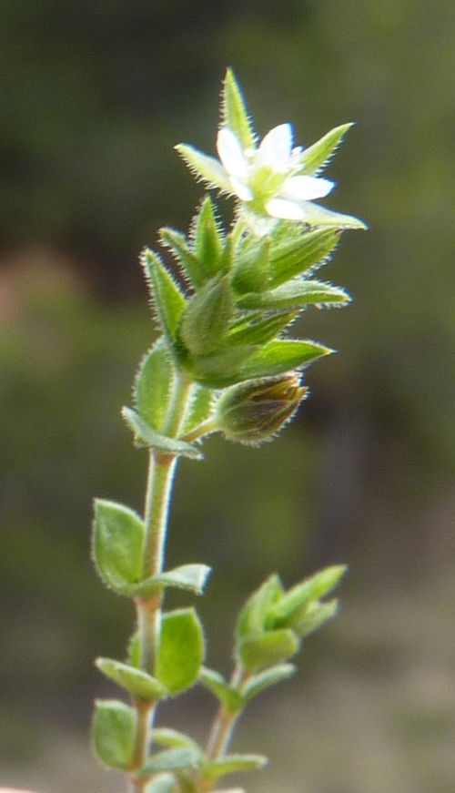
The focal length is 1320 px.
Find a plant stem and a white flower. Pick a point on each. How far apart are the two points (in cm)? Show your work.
Plant stem: pixel (156, 565), depth ≈ 4.7 cm
White flower: pixel (270, 174), depth ≈ 4.5 cm
Gap across the image ≈ 1.4 cm
Depth gap = 4.7 - 4.5 = 0.2 cm
Total distance = √(gap across the image² + depth gap²) = √(1.4² + 0.2²) = 1.4 cm
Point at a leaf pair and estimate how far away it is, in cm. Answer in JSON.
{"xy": [130, 555], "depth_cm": 4.9}
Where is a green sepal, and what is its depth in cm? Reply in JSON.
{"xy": [296, 296], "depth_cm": 4.3}
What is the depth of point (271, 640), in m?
0.054
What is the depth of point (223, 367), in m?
0.043
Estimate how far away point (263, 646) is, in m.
0.055
